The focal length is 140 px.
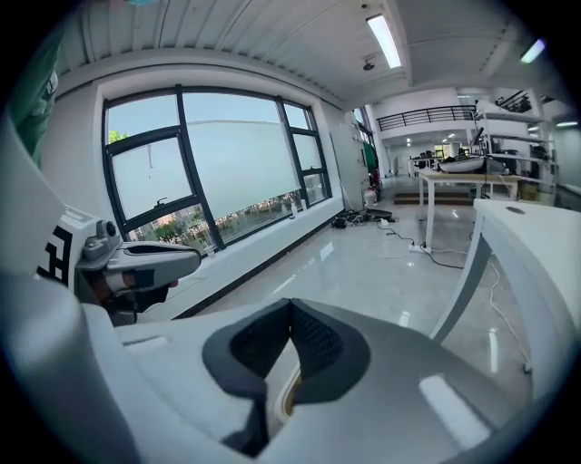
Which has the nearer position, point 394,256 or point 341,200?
point 394,256

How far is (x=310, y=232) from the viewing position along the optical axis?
2.243 m

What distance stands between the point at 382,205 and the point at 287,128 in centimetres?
259.5

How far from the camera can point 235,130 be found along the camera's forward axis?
1562mm

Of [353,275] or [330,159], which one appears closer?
[353,275]

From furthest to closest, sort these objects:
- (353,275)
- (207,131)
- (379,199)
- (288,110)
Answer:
(379,199) → (288,110) → (207,131) → (353,275)

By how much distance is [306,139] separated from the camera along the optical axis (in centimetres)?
247.7

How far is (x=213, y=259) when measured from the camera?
52.71 inches

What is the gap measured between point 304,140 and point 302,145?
0.138 m

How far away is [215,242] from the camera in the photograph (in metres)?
1.506

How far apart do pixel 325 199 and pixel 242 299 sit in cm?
252.6

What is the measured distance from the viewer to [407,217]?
188.5cm

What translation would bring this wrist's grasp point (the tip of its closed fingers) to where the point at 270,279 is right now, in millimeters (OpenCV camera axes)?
(-216, 464, 1333)

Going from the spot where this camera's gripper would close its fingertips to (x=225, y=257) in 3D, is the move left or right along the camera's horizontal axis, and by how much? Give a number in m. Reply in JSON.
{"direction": "left", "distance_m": 0.685}

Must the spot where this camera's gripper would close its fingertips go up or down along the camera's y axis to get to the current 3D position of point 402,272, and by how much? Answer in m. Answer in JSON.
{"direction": "down", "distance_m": 0.296}

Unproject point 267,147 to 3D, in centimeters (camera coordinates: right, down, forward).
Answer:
(-37.9, -134.4, 193.9)

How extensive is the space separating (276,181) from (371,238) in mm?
1648

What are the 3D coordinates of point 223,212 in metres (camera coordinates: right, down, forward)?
(-0.850, -0.250, 1.609)

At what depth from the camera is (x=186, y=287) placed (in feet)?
3.497

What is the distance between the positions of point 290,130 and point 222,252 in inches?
90.58

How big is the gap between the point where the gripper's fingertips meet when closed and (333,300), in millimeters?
1047

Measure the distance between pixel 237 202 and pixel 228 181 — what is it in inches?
11.63

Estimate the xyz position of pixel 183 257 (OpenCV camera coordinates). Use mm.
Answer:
(-120, 29, 129)

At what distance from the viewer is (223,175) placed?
155.4 centimetres

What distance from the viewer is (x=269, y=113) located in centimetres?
189.4

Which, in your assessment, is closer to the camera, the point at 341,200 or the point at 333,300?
the point at 333,300

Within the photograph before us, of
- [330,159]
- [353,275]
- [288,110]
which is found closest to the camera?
[353,275]
